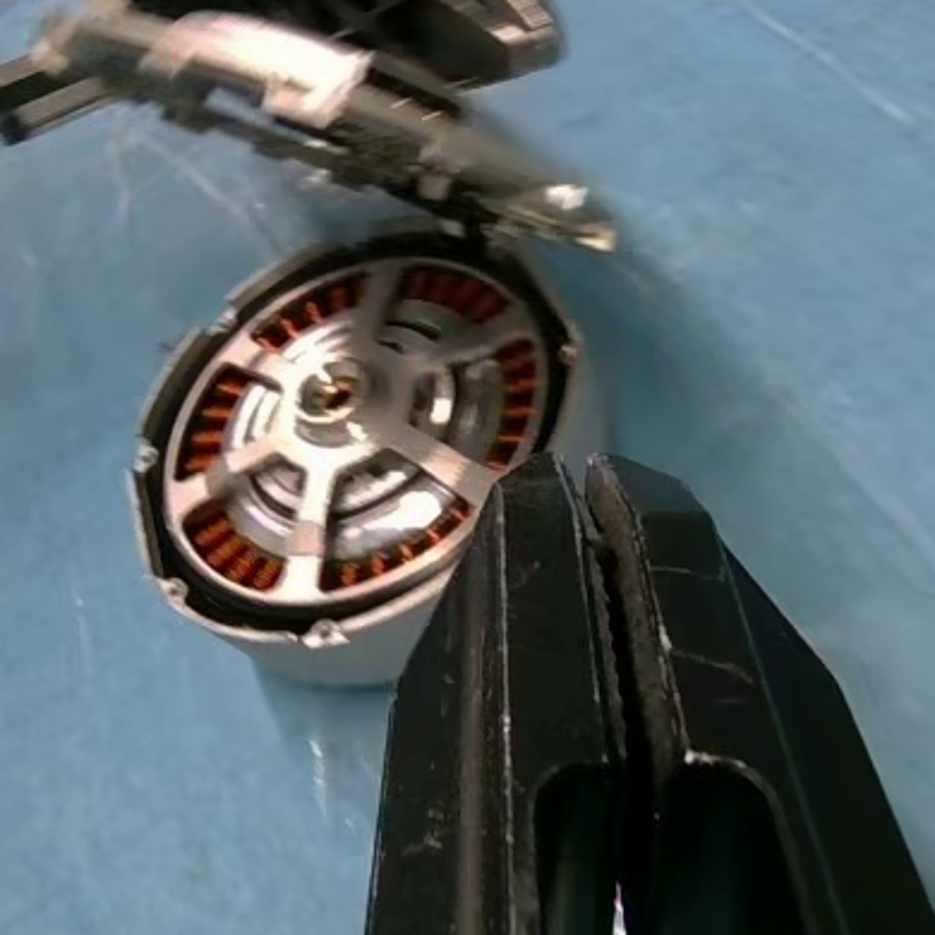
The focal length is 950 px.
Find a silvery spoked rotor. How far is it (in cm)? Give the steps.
Pixel: (339, 447)
Edges: (210, 627), (462, 250)
Apparent span = √((462 − 210)² + (627 − 250)²) = 453 px
Physical span ≈ 8.4 cm
Distance = focal length × physical span ÷ apparent span = 950 × 8.4 ÷ 453 = 17.6 cm
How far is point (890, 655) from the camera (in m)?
0.146
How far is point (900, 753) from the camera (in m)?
0.139
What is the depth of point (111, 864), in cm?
16.8
